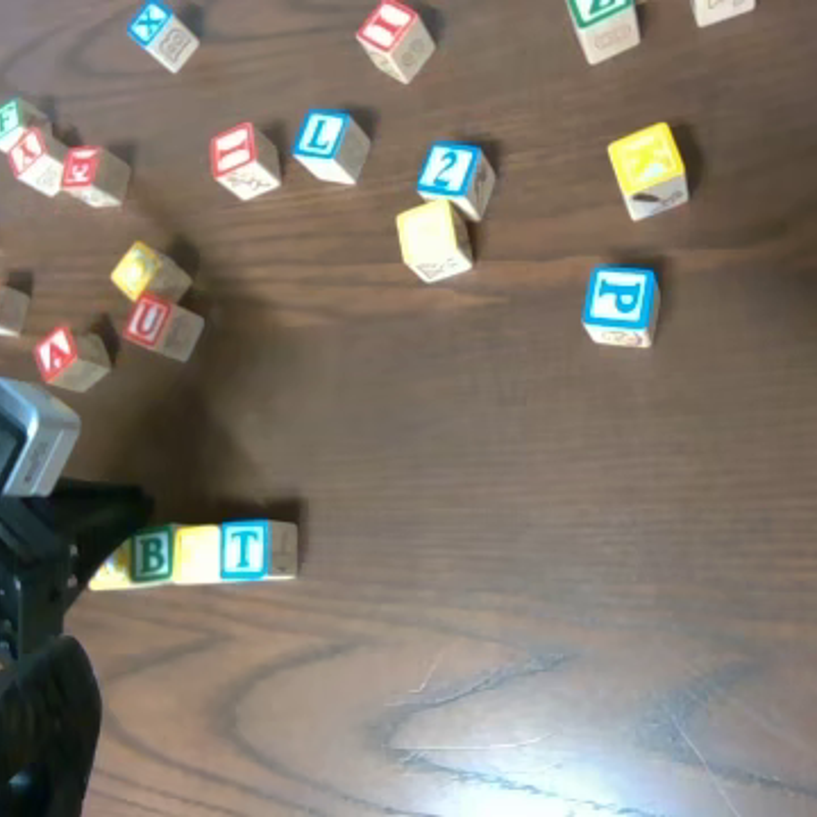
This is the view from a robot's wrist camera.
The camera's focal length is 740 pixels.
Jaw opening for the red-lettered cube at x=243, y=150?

1.6 in.

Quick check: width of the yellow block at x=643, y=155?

1.1 in.

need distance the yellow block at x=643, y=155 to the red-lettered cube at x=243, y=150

9.4 in.

